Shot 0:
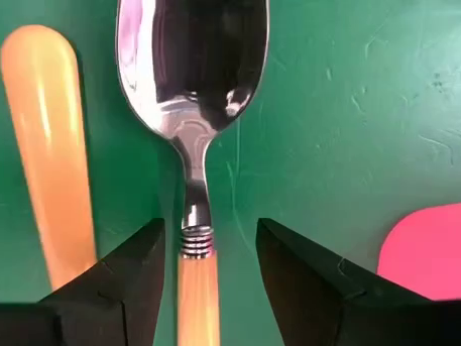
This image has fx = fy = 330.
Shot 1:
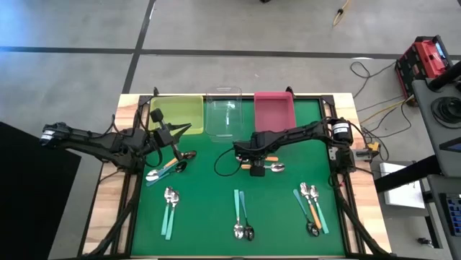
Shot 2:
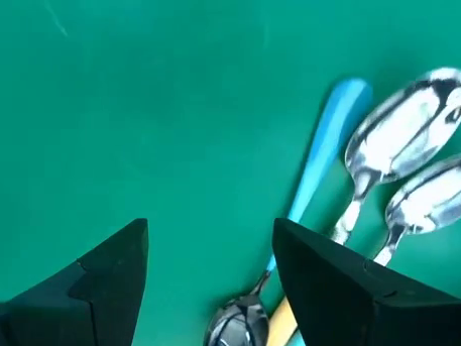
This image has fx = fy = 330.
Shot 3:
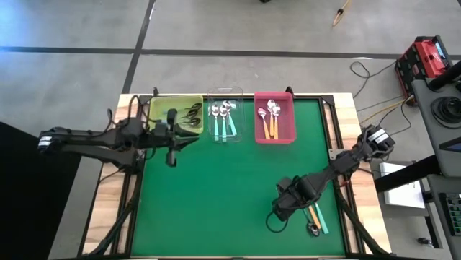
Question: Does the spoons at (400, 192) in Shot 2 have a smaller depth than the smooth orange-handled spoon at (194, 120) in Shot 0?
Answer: nope

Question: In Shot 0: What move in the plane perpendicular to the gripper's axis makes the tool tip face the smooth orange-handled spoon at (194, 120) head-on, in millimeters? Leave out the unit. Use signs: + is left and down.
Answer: 8, -37

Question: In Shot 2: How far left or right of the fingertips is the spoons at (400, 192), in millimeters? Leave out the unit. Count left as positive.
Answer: -101

